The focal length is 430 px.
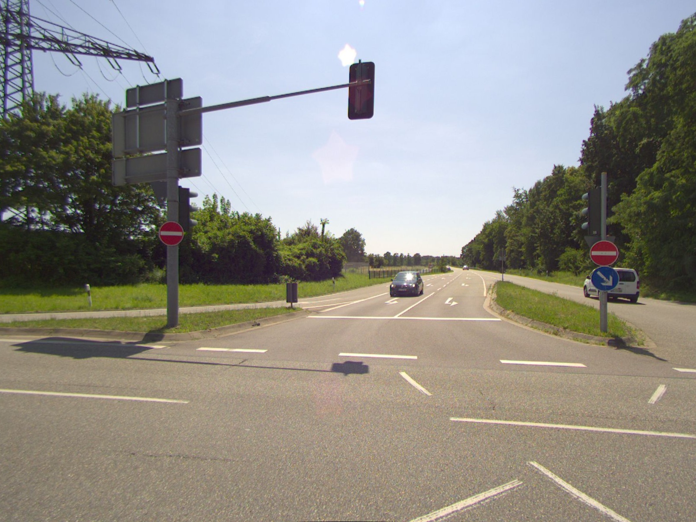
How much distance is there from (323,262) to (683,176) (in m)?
27.0

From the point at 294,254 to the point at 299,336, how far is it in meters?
26.6

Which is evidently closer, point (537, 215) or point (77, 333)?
point (77, 333)

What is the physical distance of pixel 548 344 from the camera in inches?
358

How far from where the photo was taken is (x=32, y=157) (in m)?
24.1

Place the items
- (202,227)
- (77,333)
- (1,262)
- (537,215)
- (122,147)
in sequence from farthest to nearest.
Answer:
1. (537,215)
2. (202,227)
3. (1,262)
4. (122,147)
5. (77,333)

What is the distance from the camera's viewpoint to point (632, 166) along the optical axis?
3879 centimetres

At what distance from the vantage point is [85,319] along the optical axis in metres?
10.9

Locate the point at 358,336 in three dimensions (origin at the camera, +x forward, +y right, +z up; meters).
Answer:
(9.79, 0.24, -1.65)

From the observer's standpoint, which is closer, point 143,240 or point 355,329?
point 355,329

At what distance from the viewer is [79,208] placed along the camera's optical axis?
29.9 m

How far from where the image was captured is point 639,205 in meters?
29.0

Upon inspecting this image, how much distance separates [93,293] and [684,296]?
3206 cm

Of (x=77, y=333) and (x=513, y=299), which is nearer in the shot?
(x=77, y=333)

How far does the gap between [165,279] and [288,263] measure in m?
9.96

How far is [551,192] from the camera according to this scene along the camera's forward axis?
252 ft

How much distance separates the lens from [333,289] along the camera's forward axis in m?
30.8

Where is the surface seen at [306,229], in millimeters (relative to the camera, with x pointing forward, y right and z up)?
(41816, -4088, 2978)

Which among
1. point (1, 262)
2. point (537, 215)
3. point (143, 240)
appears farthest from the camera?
point (537, 215)

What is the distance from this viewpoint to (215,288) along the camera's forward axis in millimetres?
24625

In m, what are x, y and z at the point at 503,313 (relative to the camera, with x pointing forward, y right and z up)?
(14.63, 5.32, -1.73)

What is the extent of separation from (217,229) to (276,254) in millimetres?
4917

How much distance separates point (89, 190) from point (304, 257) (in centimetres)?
1630
